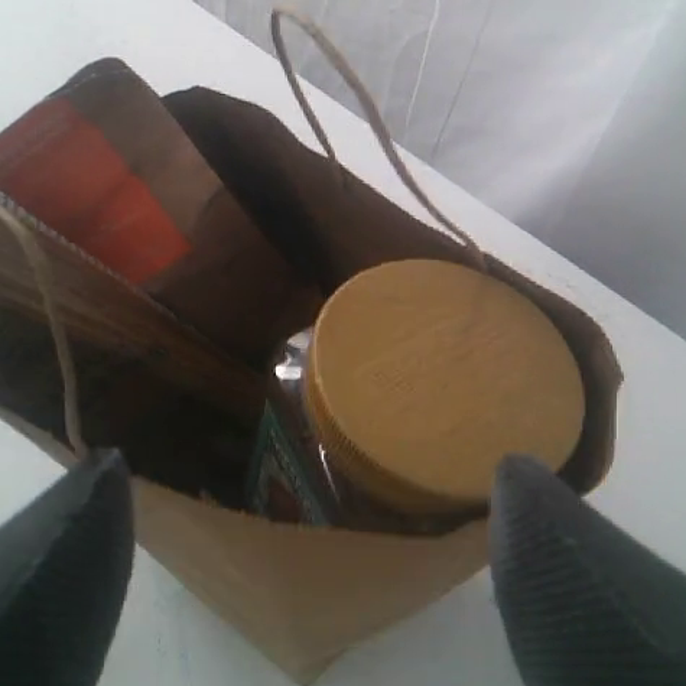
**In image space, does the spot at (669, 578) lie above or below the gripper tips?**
below

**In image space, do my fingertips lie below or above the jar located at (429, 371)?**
below

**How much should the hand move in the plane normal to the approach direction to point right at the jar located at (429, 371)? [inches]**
1.6 to the right; 1.0 down

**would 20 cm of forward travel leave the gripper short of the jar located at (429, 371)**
no

